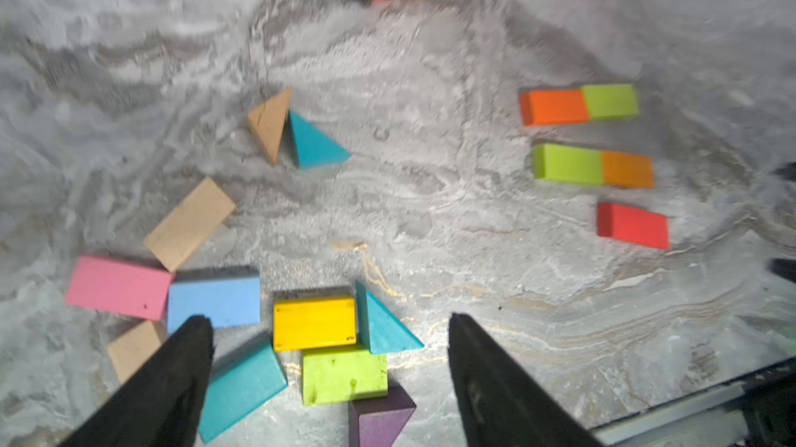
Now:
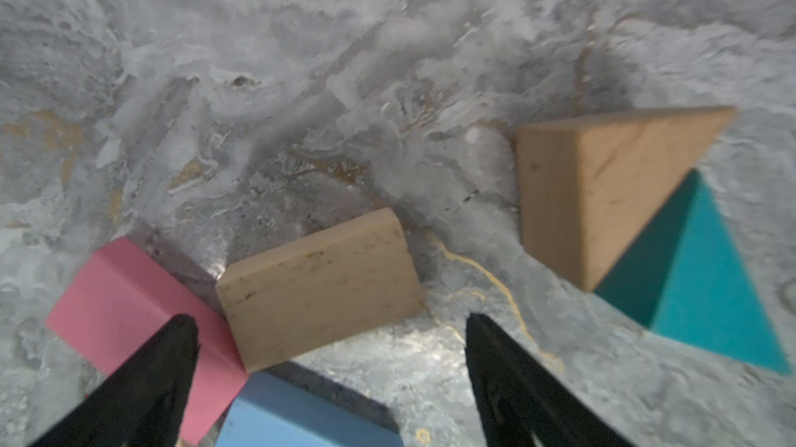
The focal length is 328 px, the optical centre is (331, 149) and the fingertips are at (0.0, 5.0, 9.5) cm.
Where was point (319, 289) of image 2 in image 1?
[188, 219]
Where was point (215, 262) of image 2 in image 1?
[141, 242]
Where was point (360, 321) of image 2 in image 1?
[210, 223]
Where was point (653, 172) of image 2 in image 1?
[276, 116]
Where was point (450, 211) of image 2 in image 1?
[237, 167]
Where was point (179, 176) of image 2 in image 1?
[110, 212]
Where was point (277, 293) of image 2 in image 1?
[171, 229]
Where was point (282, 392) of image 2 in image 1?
[194, 278]
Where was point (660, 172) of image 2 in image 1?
[278, 115]
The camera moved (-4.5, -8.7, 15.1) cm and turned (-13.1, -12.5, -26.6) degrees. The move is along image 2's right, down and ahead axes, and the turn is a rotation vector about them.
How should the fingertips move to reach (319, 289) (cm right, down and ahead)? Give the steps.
Same point in image 1: (188, 219)
Lens distortion: small
Without the rotation = (188, 219) rotated by (13.1, 12.5, 26.6) degrees = (267, 93)
Disparity in y = 93 − 289 = -196 px
Pixels from centre = 93 − 149 = -56 px
Depth = (focal length × move down − pixels from centre × move ahead) ÷ disparity = (328 × (-8.7) − (-56) × 15.1) ÷ (-196) = (-2853.6 − (-845.6)) ÷ (-196) = -2008 ÷ (-196) = 10.2 cm
Right of the camera ≈ -0.4 cm
Down from the camera ≈ 4.1 cm
From the fingertips = (right, down, depth) − fingertips = (-0.4, 4.1, 10.2) − (0.0, 5.0, 9.5) = (-0.4, -0.9, 0.7) cm
Is that point where the fingertips would close? maybe
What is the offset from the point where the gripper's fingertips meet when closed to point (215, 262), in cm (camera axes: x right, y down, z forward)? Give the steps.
Same point in image 1: (141, 242)
Lens distortion: small
Without the rotation = (141, 242) rotated by (13.1, 12.5, 26.6) degrees = (224, 93)
Disparity in y = 93 − 262 = -169 px
Pixels from centre = 93 − 149 = -56 px
Depth = (focal length × move down − pixels from centre × move ahead) ÷ disparity = (328 × (-8.7) − (-56) × 15.1) ÷ (-169) = (-2853.6 − (-845.6)) ÷ (-169) = -2008 ÷ (-169) = 11.9 cm
Right of the camera ≈ -4.2 cm
Down from the camera ≈ 3.8 cm
From the fingertips = (right, down, depth) − fingertips = (-4.2, 3.8, 11.9) − (0.0, 5.0, 9.5) = (-4.2, -1.2, 2.4) cm
Is that point where the fingertips would close? no
